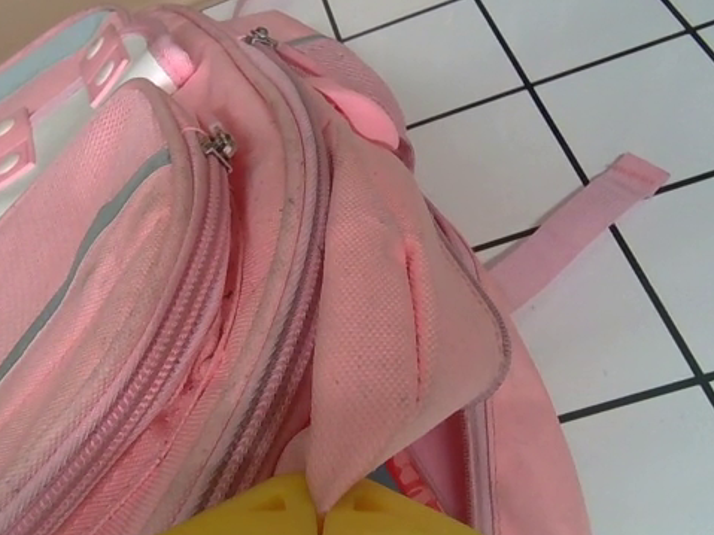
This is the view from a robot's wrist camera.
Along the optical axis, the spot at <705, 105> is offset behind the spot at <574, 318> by 4.7 cm.
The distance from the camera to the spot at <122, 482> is 11.4 cm.
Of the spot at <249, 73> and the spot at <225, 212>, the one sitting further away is the spot at <249, 73>.
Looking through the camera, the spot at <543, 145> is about 35.4 cm away.
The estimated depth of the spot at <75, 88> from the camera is 26.0 cm.
